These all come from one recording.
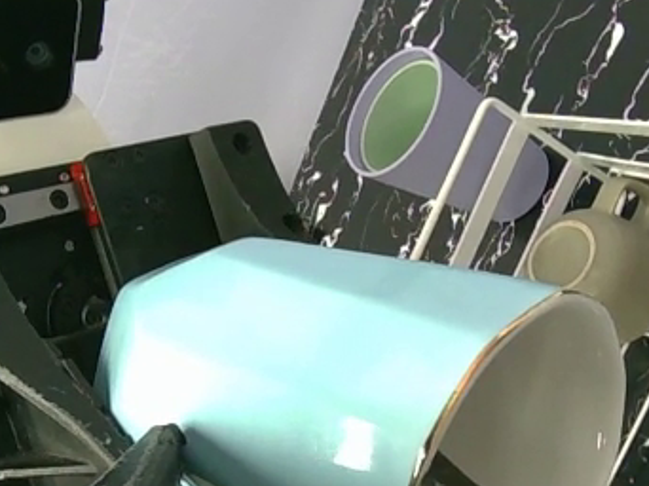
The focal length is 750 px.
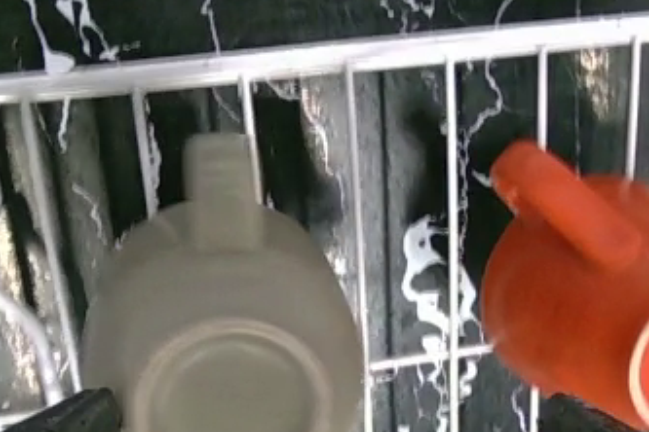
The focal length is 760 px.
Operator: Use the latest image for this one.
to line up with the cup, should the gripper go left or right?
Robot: Right
